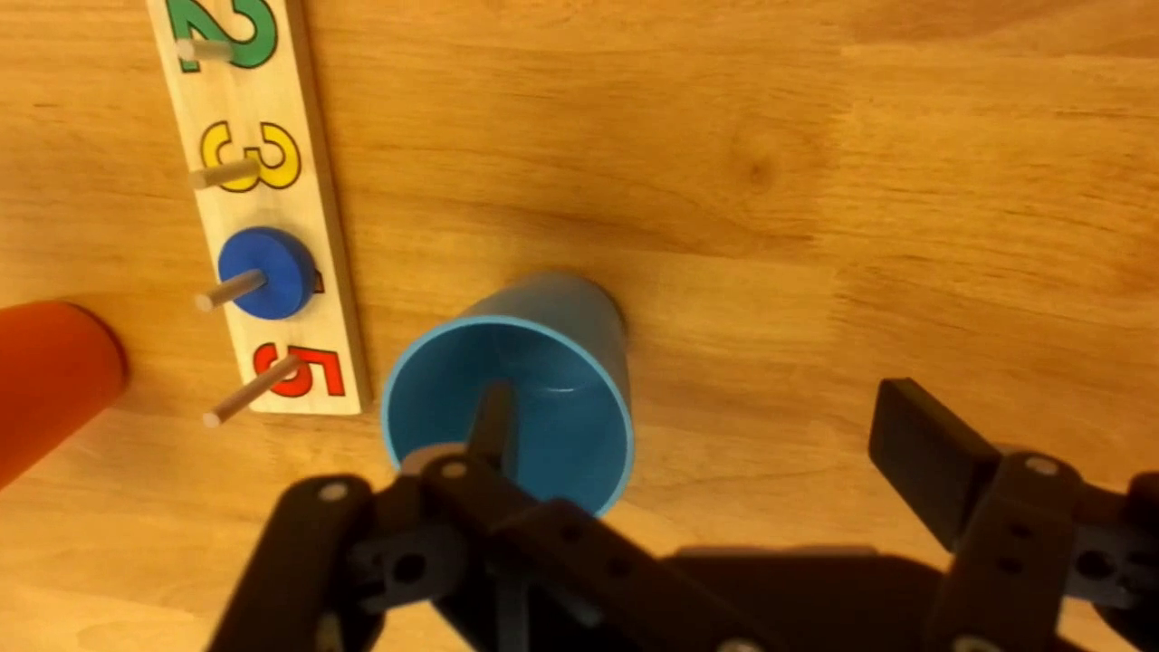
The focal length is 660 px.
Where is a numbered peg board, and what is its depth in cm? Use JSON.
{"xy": [272, 207], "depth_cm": 26.3}
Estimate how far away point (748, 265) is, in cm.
24.9
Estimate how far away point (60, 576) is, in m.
0.379
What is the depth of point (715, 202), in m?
0.243
